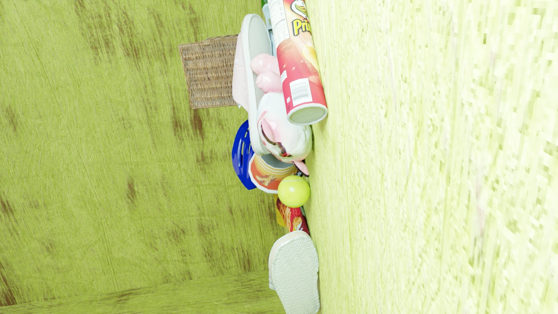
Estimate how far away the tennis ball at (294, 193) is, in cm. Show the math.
Edges: (277, 191), (310, 191)
True size across the view: about 6.7 cm
Size in pixels = 310 - 277 = 33 px
Focal length: about 400 px
Distance = focal length * true size / size in pixels = 400 * 6.7 / 33 = 81.2 cm
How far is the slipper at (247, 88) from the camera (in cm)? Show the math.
Edges: (257, 14), (254, 151)
True size across the view: about 26.8 cm
Size in pixels = sqrt((257 - 254)^2 + (151 - 14)^2) = 137 px
Distance = focal length * true size / size in pixels = 400 * 26.8 / 137 = 78.2 cm
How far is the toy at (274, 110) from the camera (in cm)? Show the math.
Edges: (251, 60), (308, 176)
True size across the view: about 21.8 cm
Size in pixels = sqrt((308 - 251)^2 + (176 - 60)^2) = 129 px
Distance = focal length * true size / size in pixels = 400 * 21.8 / 129 = 67.6 cm
